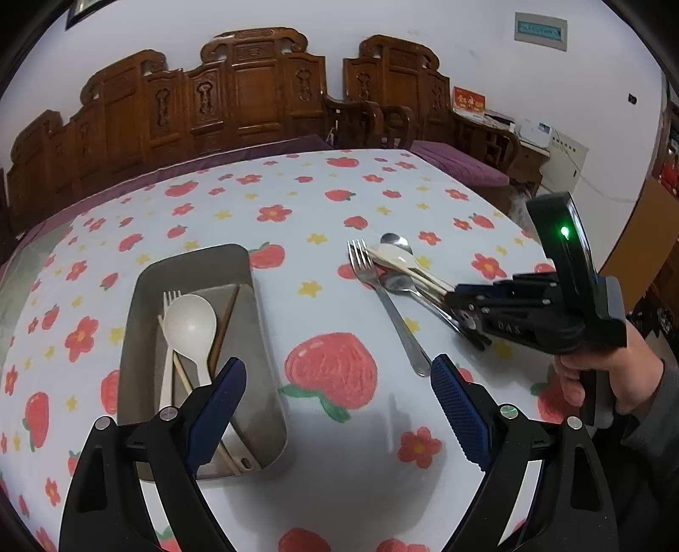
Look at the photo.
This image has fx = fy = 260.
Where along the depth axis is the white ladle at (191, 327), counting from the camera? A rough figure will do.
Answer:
21 centimetres
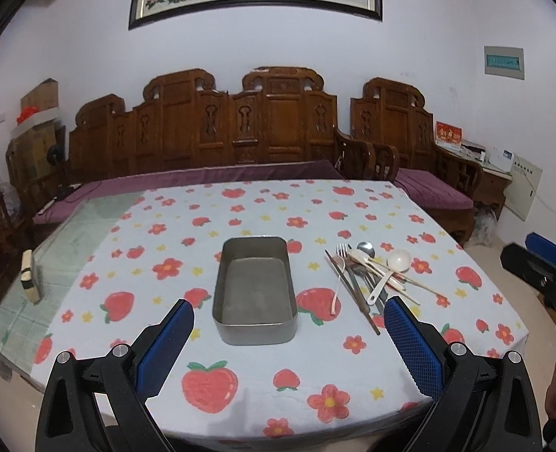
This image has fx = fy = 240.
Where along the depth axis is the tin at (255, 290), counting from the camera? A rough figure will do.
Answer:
41 centimetres
